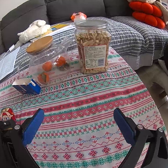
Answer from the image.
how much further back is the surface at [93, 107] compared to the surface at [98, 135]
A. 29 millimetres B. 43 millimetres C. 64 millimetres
B
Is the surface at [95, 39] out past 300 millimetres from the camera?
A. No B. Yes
A
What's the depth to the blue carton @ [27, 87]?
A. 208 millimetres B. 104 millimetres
A
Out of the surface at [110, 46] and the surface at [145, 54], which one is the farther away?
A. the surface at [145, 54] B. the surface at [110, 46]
A
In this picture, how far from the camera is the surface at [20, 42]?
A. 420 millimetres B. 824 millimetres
A
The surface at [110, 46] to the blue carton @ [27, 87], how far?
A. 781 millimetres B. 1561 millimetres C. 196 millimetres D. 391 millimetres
D
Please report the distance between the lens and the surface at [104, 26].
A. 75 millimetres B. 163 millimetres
B
